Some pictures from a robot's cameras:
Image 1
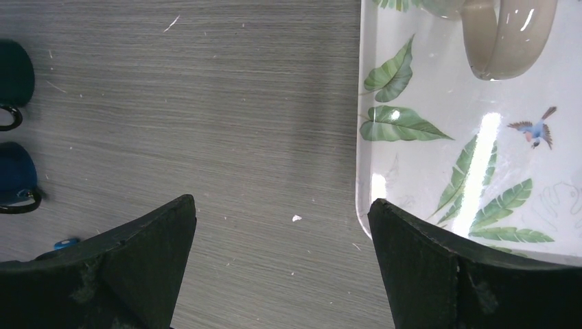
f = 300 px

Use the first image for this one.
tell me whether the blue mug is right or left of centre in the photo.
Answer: left
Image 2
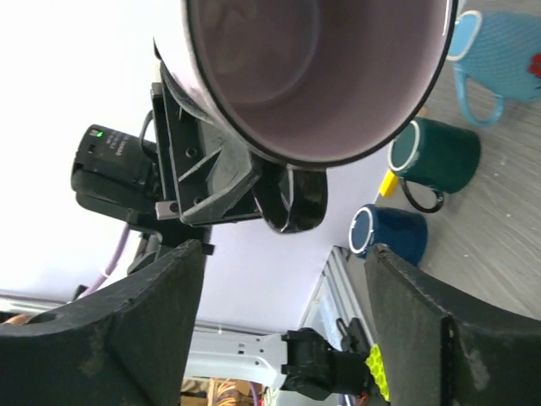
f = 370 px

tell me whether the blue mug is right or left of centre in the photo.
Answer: right
